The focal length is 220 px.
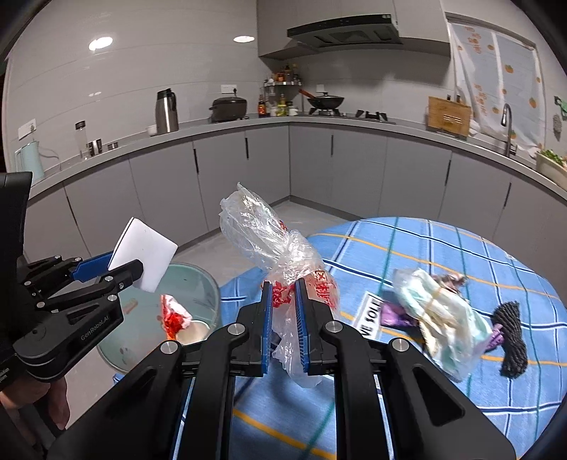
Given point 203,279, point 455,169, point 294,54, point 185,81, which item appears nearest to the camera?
point 203,279

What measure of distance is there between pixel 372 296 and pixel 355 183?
1351mm

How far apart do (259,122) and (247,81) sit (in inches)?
32.30

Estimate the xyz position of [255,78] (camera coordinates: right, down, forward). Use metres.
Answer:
(-0.253, -1.562, 1.818)

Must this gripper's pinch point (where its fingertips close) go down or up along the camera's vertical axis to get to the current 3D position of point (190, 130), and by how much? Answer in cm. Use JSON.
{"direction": "up", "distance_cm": 61.3}

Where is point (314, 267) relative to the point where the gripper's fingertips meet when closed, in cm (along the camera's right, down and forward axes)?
(1.9, -1.5, 0.1)

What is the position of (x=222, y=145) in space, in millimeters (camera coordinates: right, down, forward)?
(-368, -550, 1285)

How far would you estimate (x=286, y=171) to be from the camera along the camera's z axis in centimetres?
181.5

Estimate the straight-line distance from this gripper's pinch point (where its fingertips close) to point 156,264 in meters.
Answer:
0.131

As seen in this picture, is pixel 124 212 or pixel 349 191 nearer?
pixel 124 212

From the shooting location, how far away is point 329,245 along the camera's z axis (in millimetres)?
360

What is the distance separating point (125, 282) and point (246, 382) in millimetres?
137

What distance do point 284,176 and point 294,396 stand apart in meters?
1.773

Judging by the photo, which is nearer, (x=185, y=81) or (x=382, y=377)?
(x=382, y=377)

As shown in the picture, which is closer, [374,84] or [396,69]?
[396,69]

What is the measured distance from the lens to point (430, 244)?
351 mm

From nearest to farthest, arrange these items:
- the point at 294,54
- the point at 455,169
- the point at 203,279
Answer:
the point at 203,279 → the point at 455,169 → the point at 294,54

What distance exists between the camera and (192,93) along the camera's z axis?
145.7cm

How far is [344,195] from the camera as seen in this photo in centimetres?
158.5

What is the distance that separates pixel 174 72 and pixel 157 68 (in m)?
0.154

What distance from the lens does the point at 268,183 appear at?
5.649 feet

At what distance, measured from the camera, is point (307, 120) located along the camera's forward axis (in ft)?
4.878

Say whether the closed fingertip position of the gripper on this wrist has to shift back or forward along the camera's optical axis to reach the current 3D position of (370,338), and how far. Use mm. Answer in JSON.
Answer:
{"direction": "forward", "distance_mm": 80}

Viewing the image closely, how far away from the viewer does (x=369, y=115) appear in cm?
138.7

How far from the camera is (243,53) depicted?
1.585 m

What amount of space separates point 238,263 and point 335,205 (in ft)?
2.887

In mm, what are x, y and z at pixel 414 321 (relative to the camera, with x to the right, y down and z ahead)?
(156, 104, 207)
